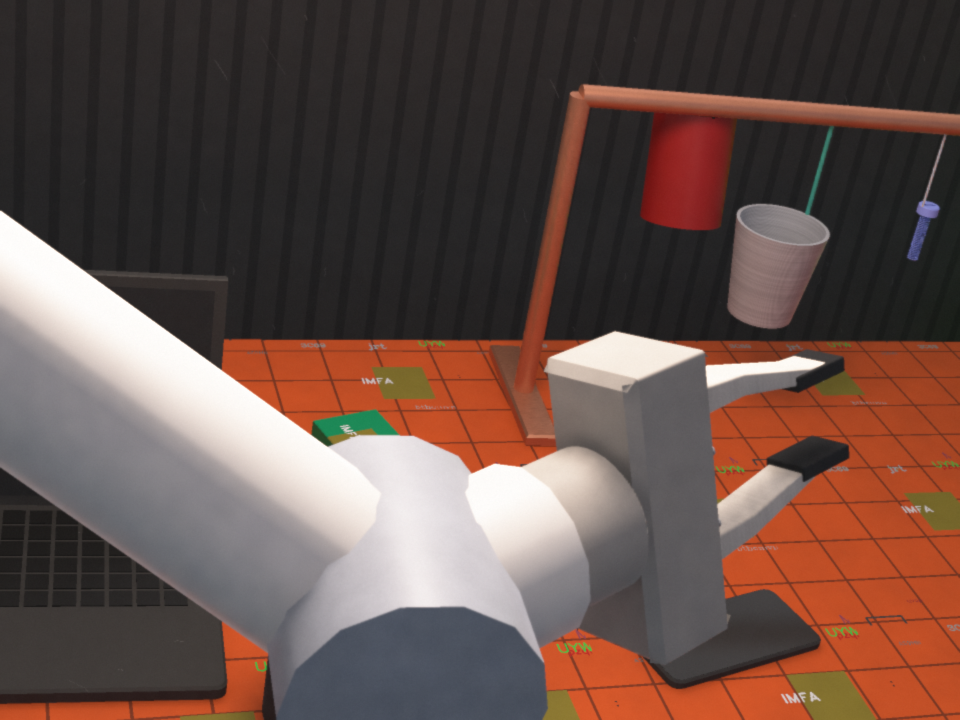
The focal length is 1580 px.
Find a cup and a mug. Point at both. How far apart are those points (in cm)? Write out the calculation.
Cup: pixel (772, 263), depth ~ 136.0 cm
Mug: pixel (687, 171), depth ~ 135.6 cm
Gap across the image ~ 10.8 cm
Depth gap = 136.0 - 135.6 = 0.4 cm
Total distance = sqrt(gap across the image**2 + depth gap**2) = sqrt(10.8**2 + 0.4**2) = 10.8 cm
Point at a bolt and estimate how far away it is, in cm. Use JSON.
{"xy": [926, 215], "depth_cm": 143.0}
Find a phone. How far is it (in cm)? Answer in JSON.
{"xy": [744, 641], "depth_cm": 117.9}
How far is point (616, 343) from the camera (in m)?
0.68
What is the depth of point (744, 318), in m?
1.40
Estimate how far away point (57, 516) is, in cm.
117.4
